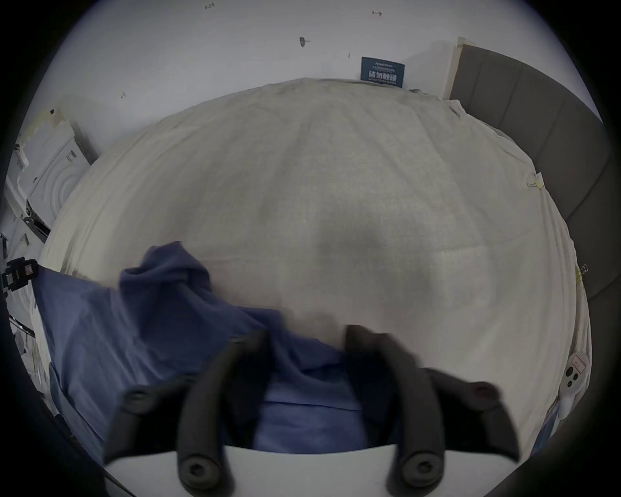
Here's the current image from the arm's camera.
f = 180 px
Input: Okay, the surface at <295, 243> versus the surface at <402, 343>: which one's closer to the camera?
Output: the surface at <402, 343>
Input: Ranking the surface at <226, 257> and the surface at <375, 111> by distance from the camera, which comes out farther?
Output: the surface at <375, 111>
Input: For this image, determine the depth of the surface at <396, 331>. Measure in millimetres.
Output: 104 mm
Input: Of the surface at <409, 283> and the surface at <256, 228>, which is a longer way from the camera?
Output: the surface at <256, 228>
